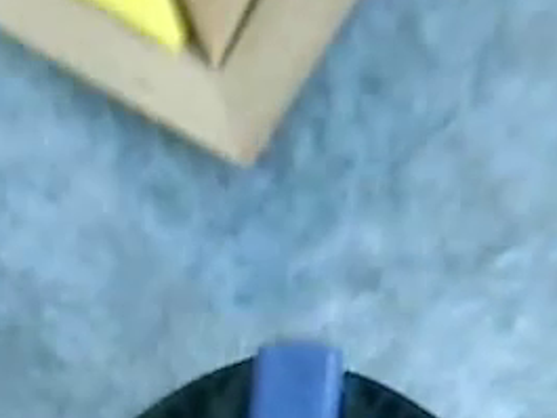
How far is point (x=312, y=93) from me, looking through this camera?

125 mm.

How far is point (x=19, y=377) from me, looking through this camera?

154 mm.

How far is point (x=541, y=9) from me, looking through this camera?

116 mm.

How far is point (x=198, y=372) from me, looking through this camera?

149 mm.

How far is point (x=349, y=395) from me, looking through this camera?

118 mm.

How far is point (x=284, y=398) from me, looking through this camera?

111 mm.

